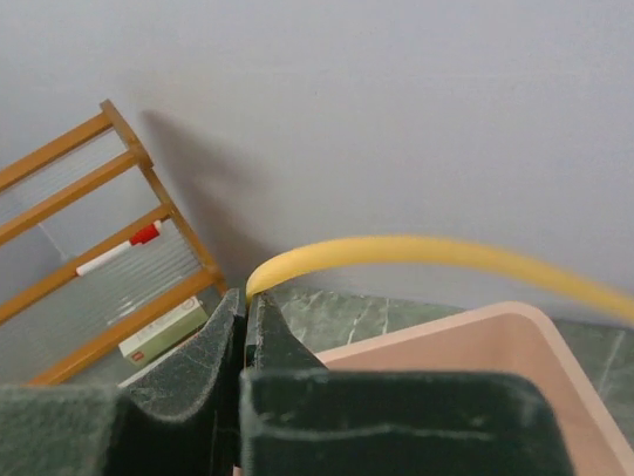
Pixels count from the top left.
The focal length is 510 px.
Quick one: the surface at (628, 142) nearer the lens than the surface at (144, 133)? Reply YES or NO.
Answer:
YES.
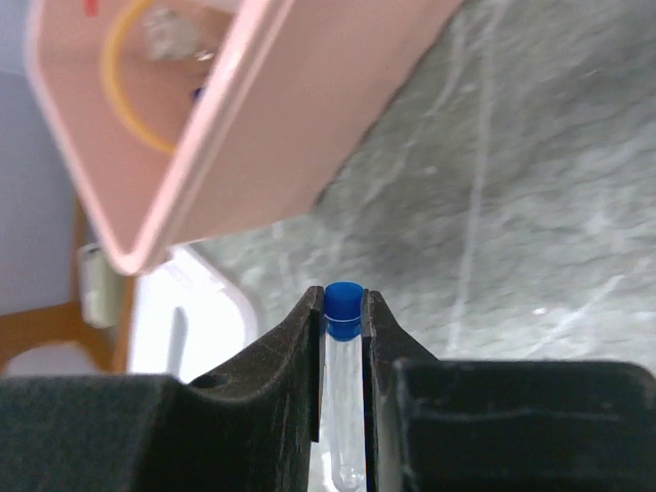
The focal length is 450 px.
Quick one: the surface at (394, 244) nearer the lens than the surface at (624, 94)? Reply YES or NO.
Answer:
NO.
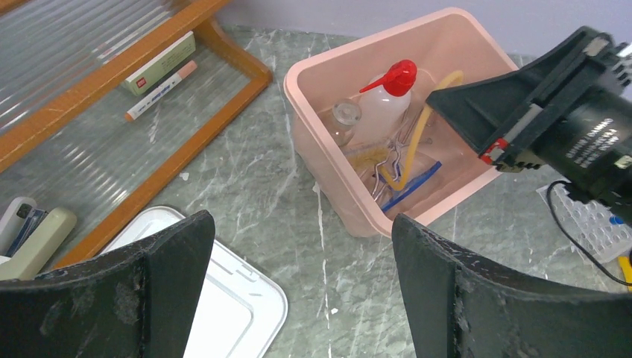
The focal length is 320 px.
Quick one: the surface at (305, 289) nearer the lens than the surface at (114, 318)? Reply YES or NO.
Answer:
NO.
